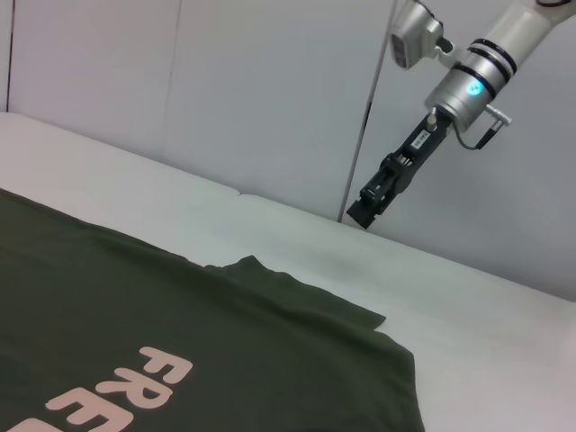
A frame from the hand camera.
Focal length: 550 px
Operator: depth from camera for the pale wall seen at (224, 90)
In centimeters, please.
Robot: Maybe 92.7cm.
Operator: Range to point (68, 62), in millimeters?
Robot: I'd estimate 1030mm.
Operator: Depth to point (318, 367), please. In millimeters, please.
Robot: Roughly 466mm from the viewpoint.
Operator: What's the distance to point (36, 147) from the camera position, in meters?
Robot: 0.923m, roughly.
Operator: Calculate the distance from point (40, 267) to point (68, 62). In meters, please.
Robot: I get 0.623m.
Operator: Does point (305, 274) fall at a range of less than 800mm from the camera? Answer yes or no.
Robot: Yes
